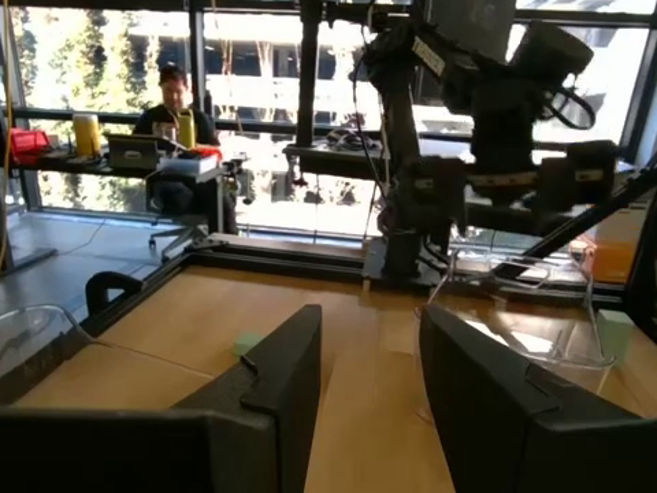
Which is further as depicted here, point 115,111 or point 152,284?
point 115,111

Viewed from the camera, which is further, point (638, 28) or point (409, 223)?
point (638, 28)

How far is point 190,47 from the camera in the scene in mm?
3180

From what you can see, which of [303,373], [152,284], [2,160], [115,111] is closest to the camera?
[303,373]

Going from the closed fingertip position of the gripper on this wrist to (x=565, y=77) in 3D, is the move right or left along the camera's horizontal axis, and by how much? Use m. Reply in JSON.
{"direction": "right", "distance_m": 0.221}

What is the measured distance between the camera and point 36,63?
10.875ft

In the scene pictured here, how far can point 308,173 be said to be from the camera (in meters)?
1.248

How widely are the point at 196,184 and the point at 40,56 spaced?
7.358ft

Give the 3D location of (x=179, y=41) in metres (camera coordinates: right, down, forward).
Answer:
(-1.069, -1.472, 3.177)

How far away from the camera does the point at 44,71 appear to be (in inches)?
130.89

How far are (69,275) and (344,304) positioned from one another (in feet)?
8.723

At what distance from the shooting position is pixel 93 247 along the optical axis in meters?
3.253

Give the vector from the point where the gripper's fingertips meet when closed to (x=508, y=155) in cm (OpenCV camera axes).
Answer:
(16.6, -10.9, 32.2)

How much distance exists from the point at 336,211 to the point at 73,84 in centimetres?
221.3

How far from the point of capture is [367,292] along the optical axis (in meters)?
0.726

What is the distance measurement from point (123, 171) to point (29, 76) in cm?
211.3

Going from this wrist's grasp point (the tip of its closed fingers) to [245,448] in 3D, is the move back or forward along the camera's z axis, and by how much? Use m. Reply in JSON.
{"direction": "back", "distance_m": 0.063}

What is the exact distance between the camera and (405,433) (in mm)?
423

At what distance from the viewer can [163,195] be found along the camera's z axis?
236.4 cm

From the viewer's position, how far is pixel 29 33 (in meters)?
3.256

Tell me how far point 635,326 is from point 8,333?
817 mm

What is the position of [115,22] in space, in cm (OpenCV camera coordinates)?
(-153.6, -161.5, 317.7)

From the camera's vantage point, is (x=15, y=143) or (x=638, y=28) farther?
(x=638, y=28)

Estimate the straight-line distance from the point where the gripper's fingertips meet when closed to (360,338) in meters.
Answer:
0.490

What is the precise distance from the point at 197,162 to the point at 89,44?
6.325 feet

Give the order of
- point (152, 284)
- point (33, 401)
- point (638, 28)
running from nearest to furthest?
point (33, 401)
point (152, 284)
point (638, 28)

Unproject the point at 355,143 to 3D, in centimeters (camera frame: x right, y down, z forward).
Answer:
(7.9, -30.5, 131.4)
